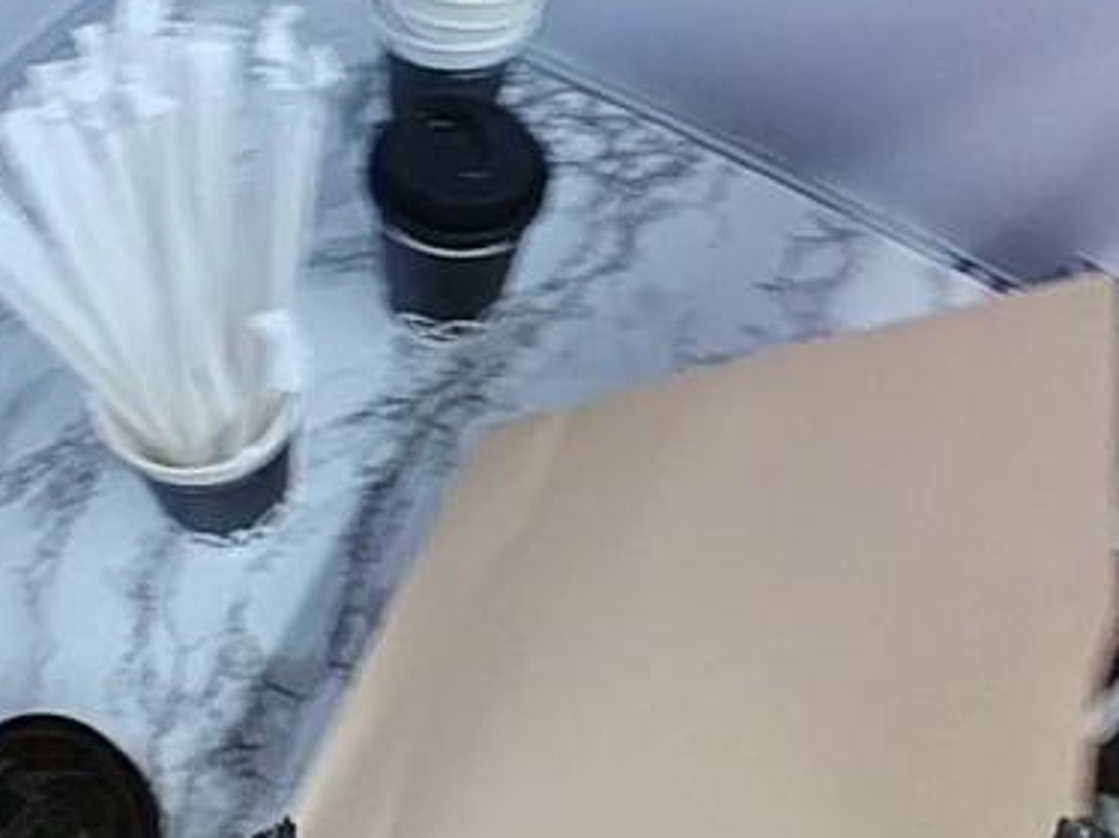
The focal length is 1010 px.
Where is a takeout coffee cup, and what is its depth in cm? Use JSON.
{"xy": [459, 172], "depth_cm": 43.9}
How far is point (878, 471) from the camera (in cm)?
29.4
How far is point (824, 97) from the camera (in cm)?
68.9
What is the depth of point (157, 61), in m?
0.30
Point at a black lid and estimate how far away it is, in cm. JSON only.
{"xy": [55, 836], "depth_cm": 31.9}
